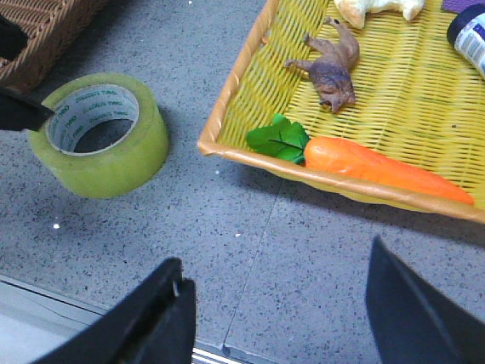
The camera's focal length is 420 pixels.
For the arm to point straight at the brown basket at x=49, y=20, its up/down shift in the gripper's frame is 6.3 centimeters up.
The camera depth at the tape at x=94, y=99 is 40.2 centimeters.
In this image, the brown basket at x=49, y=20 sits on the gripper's left.
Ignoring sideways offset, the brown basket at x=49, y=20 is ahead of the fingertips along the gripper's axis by 34.3 centimeters.
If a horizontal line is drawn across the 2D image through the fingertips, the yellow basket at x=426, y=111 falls above it.
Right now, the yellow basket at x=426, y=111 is 33.7 centimeters from the gripper tips.
